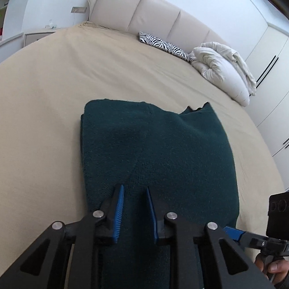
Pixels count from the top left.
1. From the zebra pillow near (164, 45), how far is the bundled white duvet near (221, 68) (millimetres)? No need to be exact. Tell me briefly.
Looks like 514 millimeters.
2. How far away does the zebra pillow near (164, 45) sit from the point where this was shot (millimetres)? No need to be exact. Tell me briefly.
Looks like 932 millimeters.
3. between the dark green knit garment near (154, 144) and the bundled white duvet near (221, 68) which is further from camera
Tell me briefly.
That would be the bundled white duvet.
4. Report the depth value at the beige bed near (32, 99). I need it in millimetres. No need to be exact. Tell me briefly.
About 134 millimeters.
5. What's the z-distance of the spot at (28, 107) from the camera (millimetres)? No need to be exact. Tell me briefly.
Approximately 125 millimeters.
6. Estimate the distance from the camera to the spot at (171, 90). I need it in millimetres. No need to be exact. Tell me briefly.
Around 343 millimeters.
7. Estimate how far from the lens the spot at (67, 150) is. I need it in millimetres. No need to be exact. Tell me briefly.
The camera is 121 millimeters from the spot at (67, 150).
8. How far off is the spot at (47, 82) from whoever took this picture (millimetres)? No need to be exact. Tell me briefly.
Its depth is about 166 millimeters.
